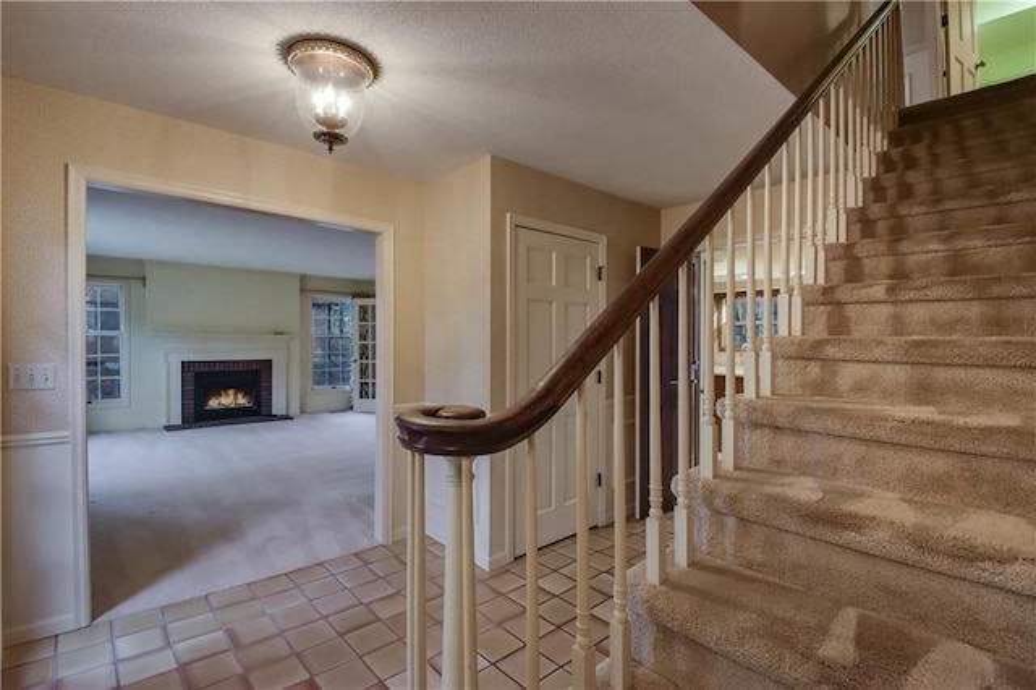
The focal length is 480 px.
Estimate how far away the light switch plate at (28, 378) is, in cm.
199.0
